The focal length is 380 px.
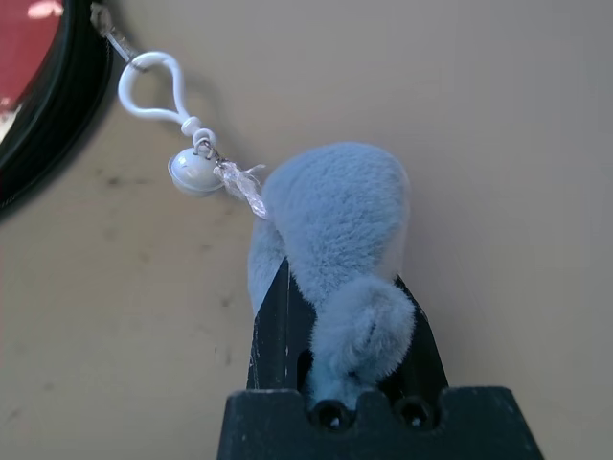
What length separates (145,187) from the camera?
0.18 metres

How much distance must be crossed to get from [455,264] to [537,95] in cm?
11.0

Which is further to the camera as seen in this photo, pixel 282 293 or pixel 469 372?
pixel 469 372

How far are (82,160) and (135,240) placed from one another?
43 mm

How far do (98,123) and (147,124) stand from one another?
0.02m

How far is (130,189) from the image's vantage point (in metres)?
0.18

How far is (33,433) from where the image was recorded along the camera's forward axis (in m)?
0.17

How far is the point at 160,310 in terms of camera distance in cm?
17.7

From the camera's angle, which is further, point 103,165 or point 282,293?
point 103,165

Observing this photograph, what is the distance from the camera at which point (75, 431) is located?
0.553ft

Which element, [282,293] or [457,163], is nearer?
[282,293]

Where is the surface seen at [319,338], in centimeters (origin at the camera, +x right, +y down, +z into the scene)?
(0.4, 2.5, 8.5)

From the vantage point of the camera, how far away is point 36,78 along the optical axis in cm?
15.6

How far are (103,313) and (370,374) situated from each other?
13.9 cm

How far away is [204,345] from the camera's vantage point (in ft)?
0.59

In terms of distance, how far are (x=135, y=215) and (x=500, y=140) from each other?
195 mm

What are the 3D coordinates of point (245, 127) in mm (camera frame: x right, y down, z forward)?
(-27, -50, 186)

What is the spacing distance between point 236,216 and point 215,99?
58 mm

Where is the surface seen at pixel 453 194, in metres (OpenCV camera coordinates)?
(0.082, -0.019, 0.202)

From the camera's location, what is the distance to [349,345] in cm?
8.2

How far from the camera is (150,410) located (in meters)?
0.17
